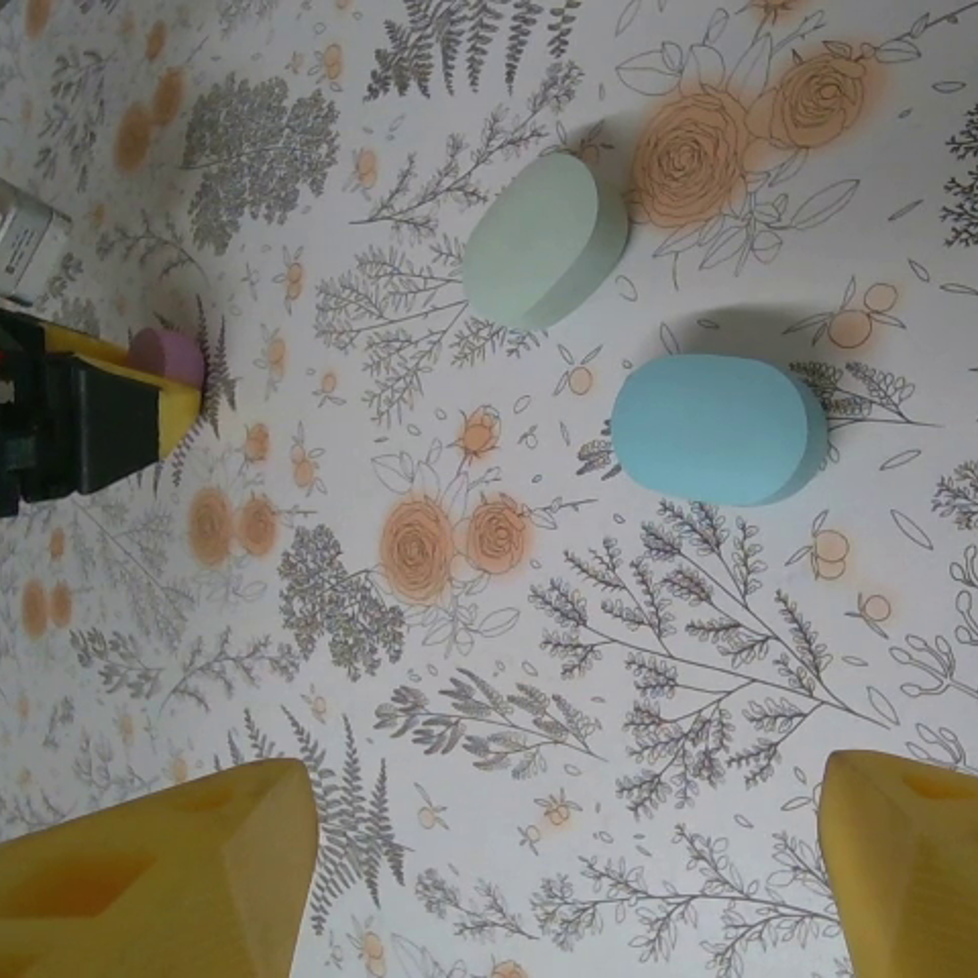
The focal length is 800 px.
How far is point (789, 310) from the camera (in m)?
0.23
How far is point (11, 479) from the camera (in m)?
0.33
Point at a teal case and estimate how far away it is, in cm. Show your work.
Position in the image: (708, 428)
Edge pixels: (612, 429), (826, 429)
Size in pixels = 826 - 612 = 214 px
Real size ≈ 5.9 cm
Depth = focal length * real size / size in pixels = 800 * 5.9 / 214 = 22.1 cm
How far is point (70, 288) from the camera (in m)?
0.50
